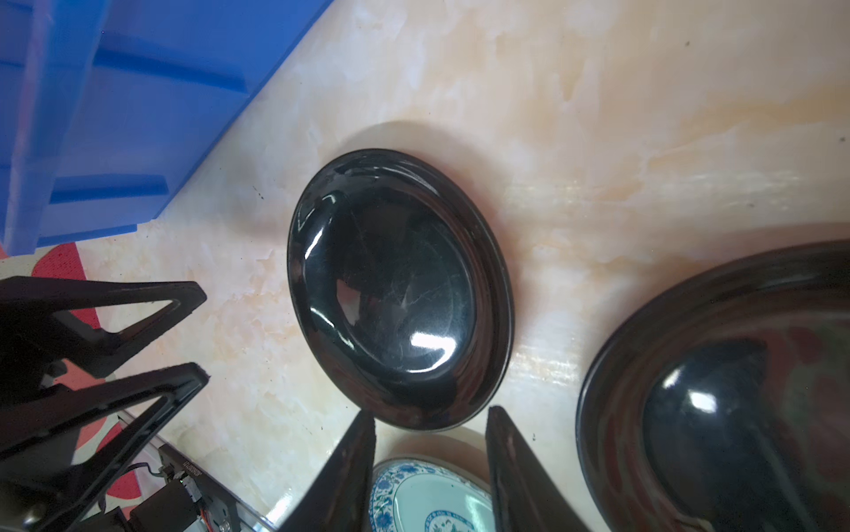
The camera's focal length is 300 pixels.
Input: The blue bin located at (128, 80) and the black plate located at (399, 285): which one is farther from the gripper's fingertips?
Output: the blue bin
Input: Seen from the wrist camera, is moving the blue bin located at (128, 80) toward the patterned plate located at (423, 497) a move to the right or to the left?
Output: right
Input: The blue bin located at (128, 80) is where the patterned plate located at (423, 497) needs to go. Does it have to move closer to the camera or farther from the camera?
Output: closer
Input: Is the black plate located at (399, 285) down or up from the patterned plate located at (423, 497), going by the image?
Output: up
